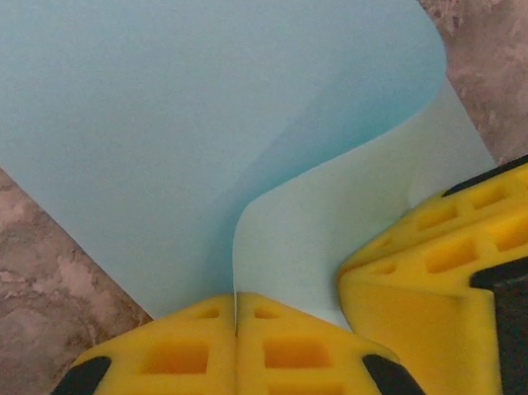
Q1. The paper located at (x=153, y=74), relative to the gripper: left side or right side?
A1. Should be left.

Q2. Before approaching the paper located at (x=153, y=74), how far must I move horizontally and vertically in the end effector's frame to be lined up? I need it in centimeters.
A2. You'd move 1.7 centimeters left and 5.3 centimeters up.

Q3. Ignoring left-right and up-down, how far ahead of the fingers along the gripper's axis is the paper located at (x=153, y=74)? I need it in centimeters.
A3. Close to 1.5 centimeters.

